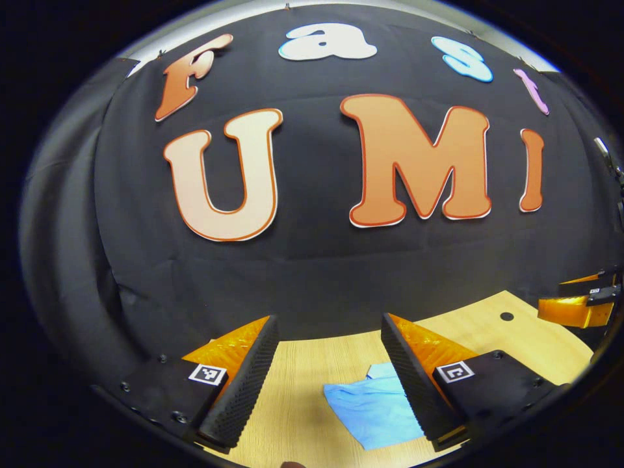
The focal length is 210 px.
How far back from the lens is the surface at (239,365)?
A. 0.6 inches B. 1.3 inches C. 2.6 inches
C

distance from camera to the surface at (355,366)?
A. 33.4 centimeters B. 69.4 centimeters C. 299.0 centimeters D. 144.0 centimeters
A

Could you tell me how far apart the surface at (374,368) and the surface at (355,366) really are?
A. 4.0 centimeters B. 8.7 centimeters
A

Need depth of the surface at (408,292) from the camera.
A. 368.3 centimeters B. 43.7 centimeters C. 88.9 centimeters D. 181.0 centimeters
B

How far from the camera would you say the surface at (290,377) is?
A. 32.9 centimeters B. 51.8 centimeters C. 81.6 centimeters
A

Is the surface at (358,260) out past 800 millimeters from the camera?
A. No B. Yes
A

